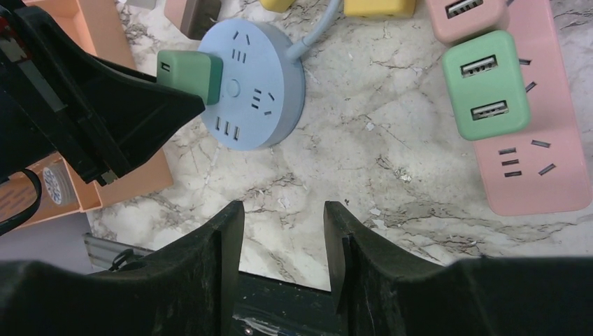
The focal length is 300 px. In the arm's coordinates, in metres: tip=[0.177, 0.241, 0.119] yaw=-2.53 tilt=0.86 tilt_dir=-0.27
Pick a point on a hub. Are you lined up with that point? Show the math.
Hub: pixel (262, 98)
Where the gripper would land, going straight down: (370, 164)
Error right in the picture ≈ -0.079 m
Error up in the picture ≈ 0.051 m
Picture right, in the arm's axes = (cos(yaw), sin(yaw)) = (cos(-2.53), sin(-2.53)) = (-0.819, -0.574)
Picture up, in the arm's axes = (-sin(yaw), cos(yaw)) = (0.574, -0.819)
Move = error right × picture right + error up × picture up = -0.079 × (-0.819, -0.574) + 0.051 × (0.574, -0.819) = (0.094, 0.004) m
Target = tip + move = (0.177, 0.241) + (0.094, 0.004) = (0.271, 0.245) m
Distance to move = √(0.094² + 0.004²) = 0.094 m
Lined up (within 0.02 m)? 0.094 ≥ 0.02, so no
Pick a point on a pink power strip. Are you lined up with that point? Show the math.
Pink power strip: pixel (538, 140)
Where the gripper would land, going straight down: (370, 164)
Error right in the picture ≈ 0.098 m
Error up in the picture ≈ 0.032 m
Picture right, in the arm's axes = (cos(yaw), sin(yaw)) = (cos(-2.53), sin(-2.53)) = (-0.819, -0.574)
Picture up, in the arm's axes = (-sin(yaw), cos(yaw)) = (0.574, -0.819)
Move = error right × picture right + error up × picture up = 0.098 × (-0.819, -0.574) + 0.032 × (0.574, -0.819) = (-0.062, -0.082) m
Target = tip + move = (0.177, 0.241) + (-0.062, -0.082) = (0.115, 0.159) m
Distance to move = √((-0.062)² + (-0.082)²) = 0.103 m
Lined up (within 0.02 m)? 0.103 ≥ 0.02, so no
